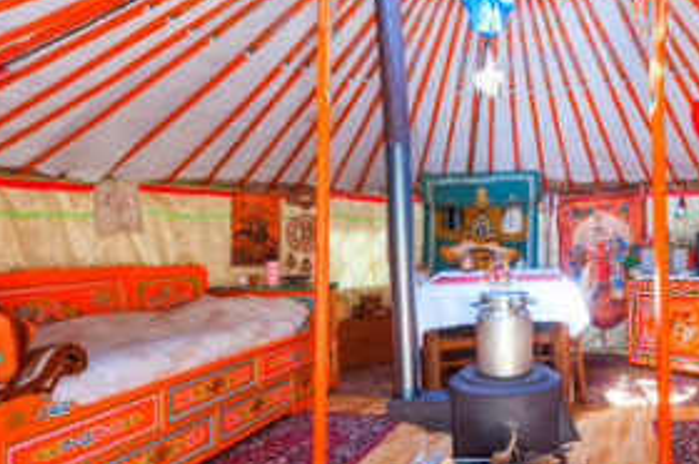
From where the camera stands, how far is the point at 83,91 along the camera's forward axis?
4.43m

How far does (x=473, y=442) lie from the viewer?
2977 mm

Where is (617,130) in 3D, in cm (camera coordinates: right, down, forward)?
(266, -101, 562)

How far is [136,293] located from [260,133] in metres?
1.64

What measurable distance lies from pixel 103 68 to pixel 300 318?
2.29 m

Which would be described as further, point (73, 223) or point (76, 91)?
point (73, 223)

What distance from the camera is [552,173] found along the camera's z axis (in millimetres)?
6755

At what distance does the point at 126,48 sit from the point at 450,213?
419cm

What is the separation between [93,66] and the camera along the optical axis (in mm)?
4129

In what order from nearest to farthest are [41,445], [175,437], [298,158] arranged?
[41,445], [175,437], [298,158]

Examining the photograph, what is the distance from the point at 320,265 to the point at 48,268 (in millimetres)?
2601

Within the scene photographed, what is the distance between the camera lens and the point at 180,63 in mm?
4428

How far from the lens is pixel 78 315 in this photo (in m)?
5.34

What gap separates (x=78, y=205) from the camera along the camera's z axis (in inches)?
214

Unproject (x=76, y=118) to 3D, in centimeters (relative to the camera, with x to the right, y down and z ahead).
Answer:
(-170, -77, 471)

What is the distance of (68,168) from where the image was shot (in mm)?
5230

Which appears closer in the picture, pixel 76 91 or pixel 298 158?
pixel 76 91

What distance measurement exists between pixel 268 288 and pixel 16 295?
1.81 m

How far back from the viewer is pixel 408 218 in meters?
3.56

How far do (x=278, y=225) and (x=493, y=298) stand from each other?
3816 mm

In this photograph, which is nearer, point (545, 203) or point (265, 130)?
point (265, 130)

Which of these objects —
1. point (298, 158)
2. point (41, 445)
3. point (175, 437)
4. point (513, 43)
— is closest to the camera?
point (41, 445)

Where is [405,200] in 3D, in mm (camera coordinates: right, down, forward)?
(358, -184, 3559)
